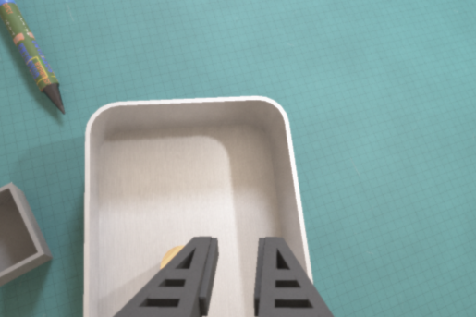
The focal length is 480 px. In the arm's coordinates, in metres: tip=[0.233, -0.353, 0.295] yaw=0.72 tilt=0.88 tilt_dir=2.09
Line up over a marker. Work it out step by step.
Marker: at (29, 48)
Spot straight below the gripper: (187, 282)
Offset right in the picture ≈ -0.168 m
Offset up in the picture ≈ 0.212 m
Picture right, in the arm's axes = (cos(yaw), sin(yaw)) = (cos(0.72), sin(0.72)) = (0.752, 0.659)
Picture up, in the arm's axes = (-sin(yaw), cos(yaw)) = (-0.659, 0.752)
Move = offset right · picture right + offset up · picture up = -0.168 · (0.752, 0.659) + 0.212 · (-0.659, 0.752) = (-0.266, 0.049) m
Target = tip + move = (0.233, -0.353) + (-0.266, 0.049) = (-0.033, -0.304) m
Length of the move = √((-0.266)² + 0.049²) = 0.270 m
Lined up before the move (within 0.02 m)? 0.270 ≥ 0.02, so no
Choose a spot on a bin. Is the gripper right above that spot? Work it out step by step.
Bin: at (187, 193)
Spot straight below the gripper: (187, 282)
Offset right in the picture ≈ -0.003 m
Offset up in the picture ≈ 0.084 m
Picture right, in the arm's axes = (cos(yaw), sin(yaw)) = (cos(0.72), sin(0.72)) = (0.752, 0.659)
Picture up, in the arm's axes = (-sin(yaw), cos(yaw)) = (-0.659, 0.752)
Move = offset right · picture right + offset up · picture up = -0.003 · (0.752, 0.659) + 0.084 · (-0.659, 0.752) = (-0.058, 0.061) m
Target = tip + move = (0.233, -0.353) + (-0.058, 0.061) = (0.175, -0.292) m
Length of the move = √((-0.058)² + 0.061²) = 0.084 m
Lined up (within 0.02 m)? 0.084 ≥ 0.02, so no
